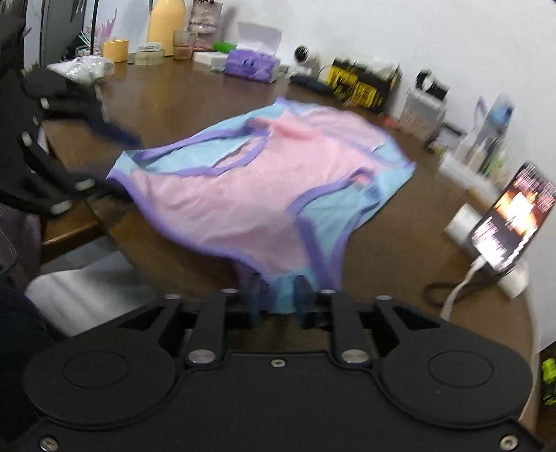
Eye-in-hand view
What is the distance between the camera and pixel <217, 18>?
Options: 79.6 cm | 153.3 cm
79.6 cm
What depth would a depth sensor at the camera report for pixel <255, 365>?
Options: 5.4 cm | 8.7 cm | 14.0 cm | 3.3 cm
5.4 cm
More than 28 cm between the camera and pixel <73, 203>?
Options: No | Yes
No
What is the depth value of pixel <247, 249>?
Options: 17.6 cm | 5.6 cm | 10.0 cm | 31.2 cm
17.6 cm
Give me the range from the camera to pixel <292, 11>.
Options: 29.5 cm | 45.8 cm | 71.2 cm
71.2 cm
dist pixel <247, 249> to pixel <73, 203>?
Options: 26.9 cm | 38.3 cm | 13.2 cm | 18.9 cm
13.2 cm
